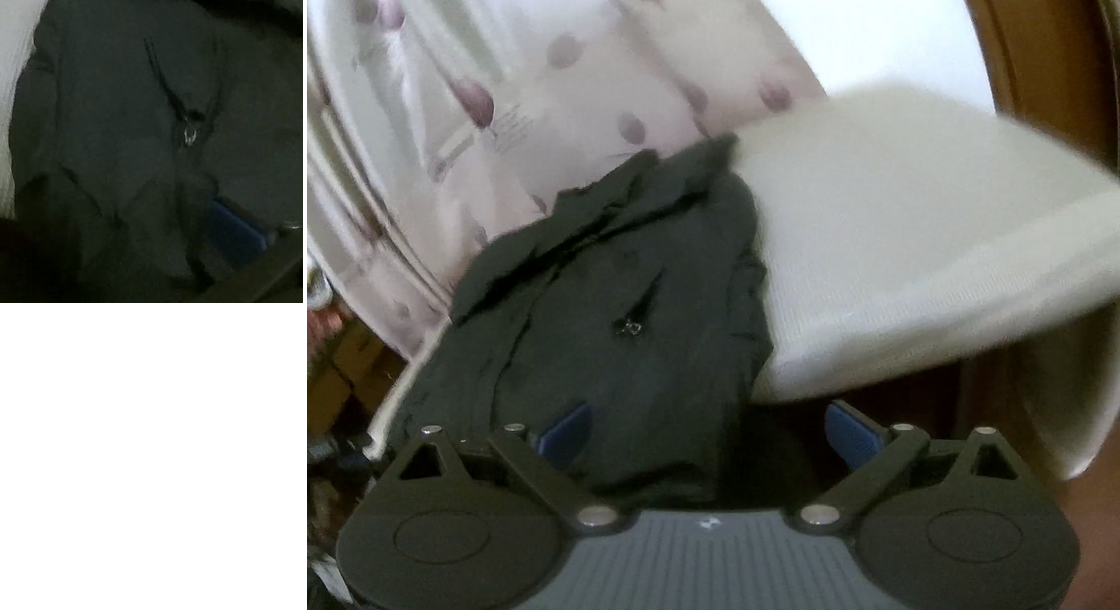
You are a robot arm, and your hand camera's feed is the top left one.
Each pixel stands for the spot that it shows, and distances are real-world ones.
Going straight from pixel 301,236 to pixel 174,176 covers 0.119 metres.
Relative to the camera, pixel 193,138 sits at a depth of 0.233 metres.
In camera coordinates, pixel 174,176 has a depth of 0.210 metres.
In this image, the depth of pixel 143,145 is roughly 0.215 metres.
